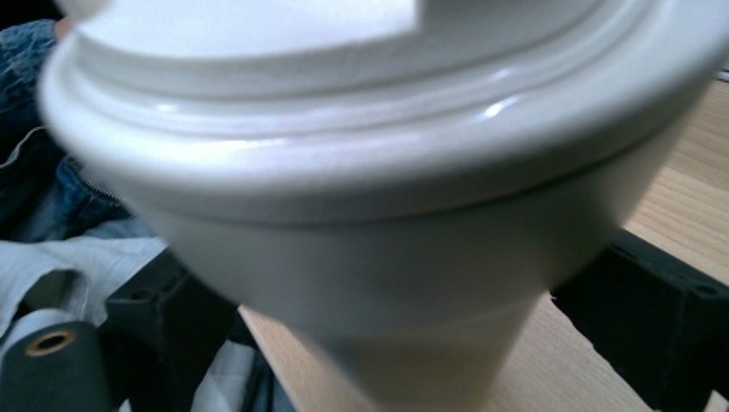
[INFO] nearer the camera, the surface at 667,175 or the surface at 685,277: The surface at 685,277.
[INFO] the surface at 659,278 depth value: 6 centimetres.
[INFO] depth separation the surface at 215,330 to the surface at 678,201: 11 centimetres.
